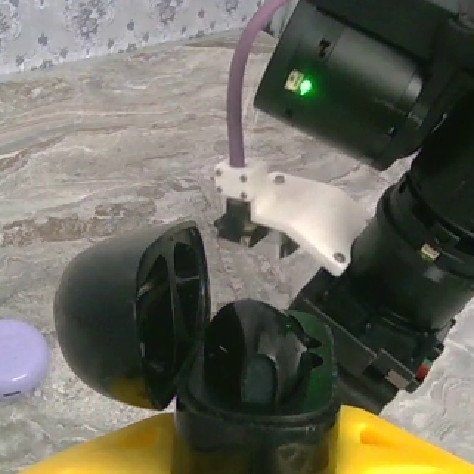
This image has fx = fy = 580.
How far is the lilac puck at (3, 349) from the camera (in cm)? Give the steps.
Actual size ≈ 4.7 cm
Opposite edges: (3, 321), (3, 399)
Size in the image = 399 - 321 = 78 px
Depth = focal length × actual size / size in the image = 580 × 4.7 / 78 = 34.9 cm
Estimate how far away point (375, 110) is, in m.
0.21
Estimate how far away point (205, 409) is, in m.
0.06
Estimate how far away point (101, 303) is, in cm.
6.7
